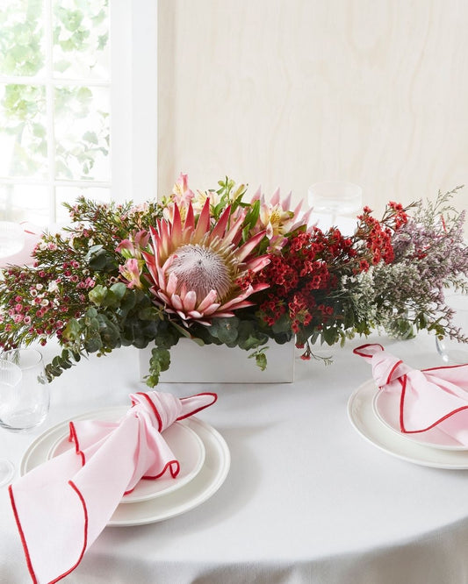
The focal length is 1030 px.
Find the distance between the white rectangular planter box and the camera.
A: 101 centimeters
B: 157 centimeters
B: 157 centimeters
Which object, the window pane near (82, 133) or the king protea flower near (202, 265), has more distance to the camera?
A: the window pane
B: the king protea flower
A: the window pane
Set the gripper width for the king protea flower near (202, 265): how wide is it?
A: 38 centimeters
B: 18 centimeters
C: 9 centimeters
D: 4 centimeters
B: 18 centimeters
Please tell me how long the window pane near (82, 133) is.
A: 63 centimeters
B: 30 centimeters
C: 14 centimeters
B: 30 centimeters
longest dimension the white rectangular planter box
A: 23 centimeters
B: 13 centimeters
A: 23 centimeters
